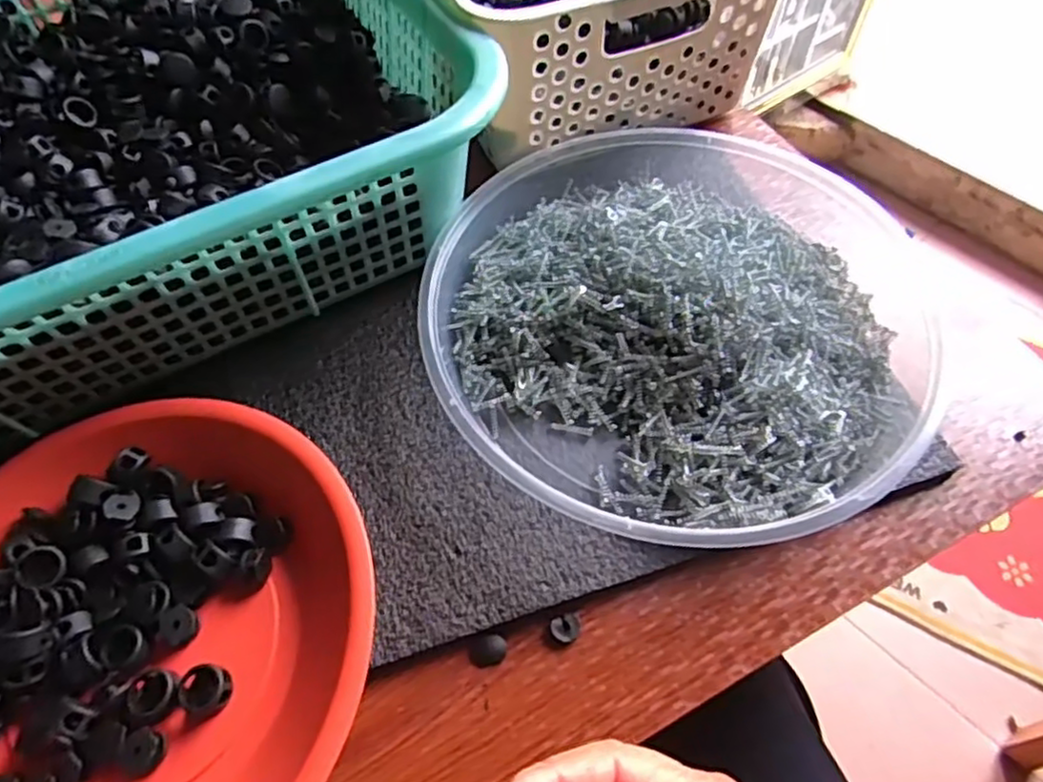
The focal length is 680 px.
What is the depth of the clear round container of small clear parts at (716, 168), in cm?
33.6
